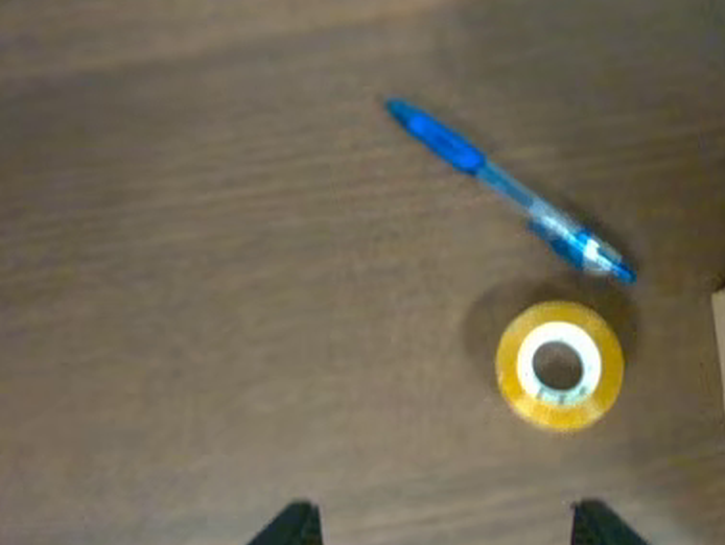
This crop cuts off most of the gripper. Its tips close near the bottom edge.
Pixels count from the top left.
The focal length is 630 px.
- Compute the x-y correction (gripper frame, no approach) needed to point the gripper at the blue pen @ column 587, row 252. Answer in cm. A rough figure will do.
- You'd move 6 centimeters to the right and 3 centimeters down.
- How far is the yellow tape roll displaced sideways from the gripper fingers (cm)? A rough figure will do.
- It comes to 5 centimeters to the right.
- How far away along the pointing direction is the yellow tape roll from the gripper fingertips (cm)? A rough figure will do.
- About 17 centimeters along the axis.
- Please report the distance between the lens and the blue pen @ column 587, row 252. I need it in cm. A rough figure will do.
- 29 centimeters, roughly.
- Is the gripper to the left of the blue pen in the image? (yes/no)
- Yes
